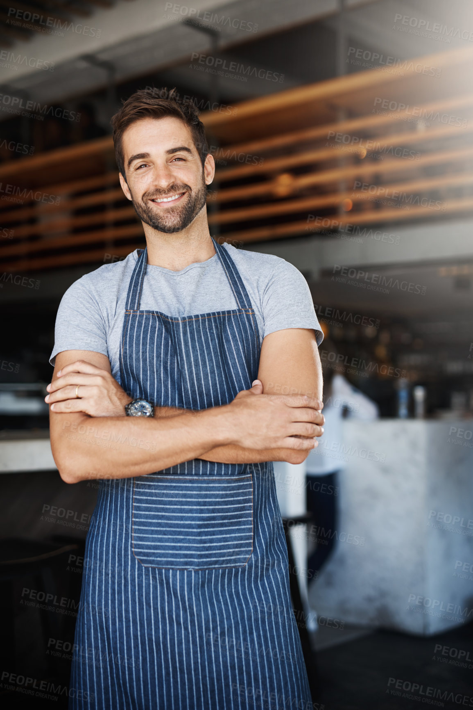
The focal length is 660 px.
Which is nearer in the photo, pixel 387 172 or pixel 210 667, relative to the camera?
pixel 210 667

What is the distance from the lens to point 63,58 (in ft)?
17.0

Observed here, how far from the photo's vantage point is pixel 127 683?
1228 mm

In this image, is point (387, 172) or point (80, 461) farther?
point (387, 172)

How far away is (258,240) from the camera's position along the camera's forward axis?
4.97 m

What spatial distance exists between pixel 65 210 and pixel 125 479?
16.7ft

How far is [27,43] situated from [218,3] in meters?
1.79

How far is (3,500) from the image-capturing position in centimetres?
258

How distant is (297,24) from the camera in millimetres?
4520

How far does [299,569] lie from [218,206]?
3.12 meters

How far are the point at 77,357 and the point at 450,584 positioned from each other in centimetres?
306

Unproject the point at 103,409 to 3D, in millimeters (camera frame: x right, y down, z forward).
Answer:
(-253, 105, 1249)

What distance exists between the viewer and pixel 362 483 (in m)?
3.83

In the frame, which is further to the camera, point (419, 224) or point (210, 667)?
point (419, 224)

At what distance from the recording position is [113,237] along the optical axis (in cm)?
550

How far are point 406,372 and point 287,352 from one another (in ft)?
20.2

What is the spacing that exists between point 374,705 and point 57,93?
5.29 m

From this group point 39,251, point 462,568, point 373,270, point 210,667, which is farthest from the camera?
point 39,251

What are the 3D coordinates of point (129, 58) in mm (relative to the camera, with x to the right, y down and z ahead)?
(-844, -2335, 5172)

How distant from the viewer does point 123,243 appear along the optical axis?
5.60 metres

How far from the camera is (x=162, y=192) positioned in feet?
4.44

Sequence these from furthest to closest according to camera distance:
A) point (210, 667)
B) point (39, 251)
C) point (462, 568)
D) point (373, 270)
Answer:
1. point (39, 251)
2. point (373, 270)
3. point (462, 568)
4. point (210, 667)

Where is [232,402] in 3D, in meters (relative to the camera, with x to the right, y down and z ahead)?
(-0.01, 0.09, 1.22)
